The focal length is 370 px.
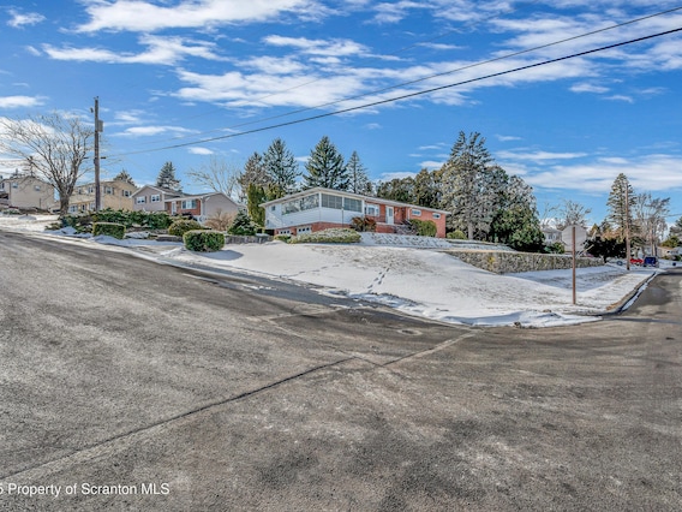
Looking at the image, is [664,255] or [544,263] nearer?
[544,263]

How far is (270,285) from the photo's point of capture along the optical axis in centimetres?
1161

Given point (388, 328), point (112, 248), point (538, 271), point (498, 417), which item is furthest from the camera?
point (538, 271)

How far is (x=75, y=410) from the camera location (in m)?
3.25

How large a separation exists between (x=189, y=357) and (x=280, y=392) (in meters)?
1.55

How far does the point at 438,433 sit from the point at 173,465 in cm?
207

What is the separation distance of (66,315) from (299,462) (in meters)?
5.31

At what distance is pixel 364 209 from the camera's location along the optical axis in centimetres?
3457

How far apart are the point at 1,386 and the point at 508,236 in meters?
47.3

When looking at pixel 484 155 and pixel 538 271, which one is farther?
pixel 484 155

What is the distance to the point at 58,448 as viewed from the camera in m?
2.69

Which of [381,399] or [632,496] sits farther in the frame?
[381,399]

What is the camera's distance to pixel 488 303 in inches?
462

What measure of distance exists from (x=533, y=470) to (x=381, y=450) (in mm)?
1093

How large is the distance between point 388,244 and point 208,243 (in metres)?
13.8

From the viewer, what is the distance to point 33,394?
11.4 feet

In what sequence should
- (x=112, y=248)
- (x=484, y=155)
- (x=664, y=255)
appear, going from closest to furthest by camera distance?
(x=112, y=248) → (x=484, y=155) → (x=664, y=255)

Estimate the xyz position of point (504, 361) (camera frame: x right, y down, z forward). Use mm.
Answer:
(2440, 1562, 5420)

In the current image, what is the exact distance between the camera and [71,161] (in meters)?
34.7

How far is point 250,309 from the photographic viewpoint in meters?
7.74

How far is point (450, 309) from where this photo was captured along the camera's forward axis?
10.3 meters

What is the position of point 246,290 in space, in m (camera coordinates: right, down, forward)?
(-2.58, 0.94, 10.10)

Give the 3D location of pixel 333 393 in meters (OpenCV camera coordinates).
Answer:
(-0.08, 1.44, 3.84)
